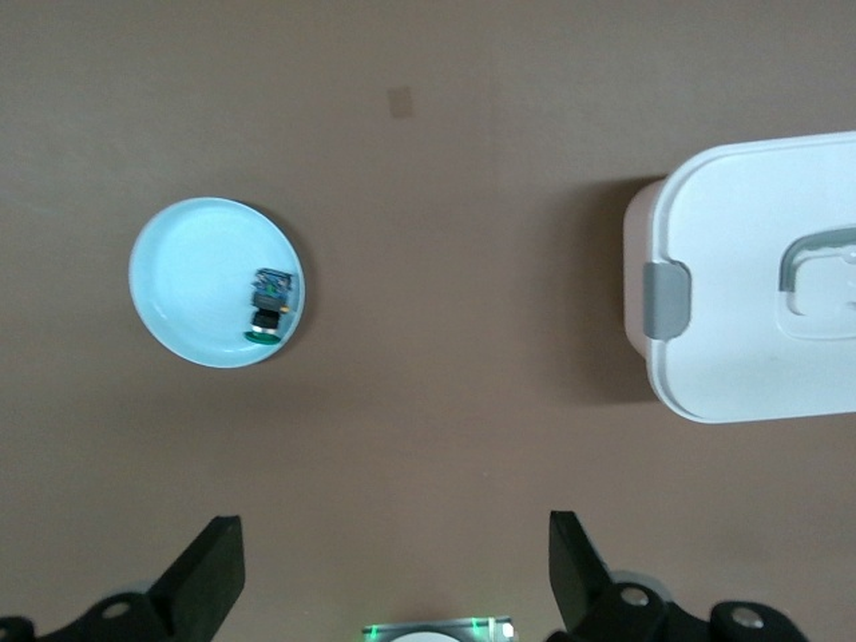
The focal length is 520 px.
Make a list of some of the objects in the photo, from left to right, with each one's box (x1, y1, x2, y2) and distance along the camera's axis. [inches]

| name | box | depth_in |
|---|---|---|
| light blue plate | [130, 198, 305, 368] | 22.3 |
| small toy figure | [245, 269, 294, 345] | 21.4 |
| white plastic storage box | [625, 132, 856, 423] | 16.3 |

